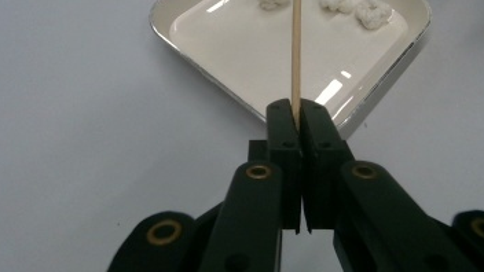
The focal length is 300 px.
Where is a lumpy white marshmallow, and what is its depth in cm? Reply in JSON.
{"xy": [373, 10], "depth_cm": 20.9}
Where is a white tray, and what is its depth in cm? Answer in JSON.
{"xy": [228, 36], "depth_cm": 20.6}
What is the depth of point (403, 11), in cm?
21.5
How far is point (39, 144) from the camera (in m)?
0.165
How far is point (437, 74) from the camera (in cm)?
19.3
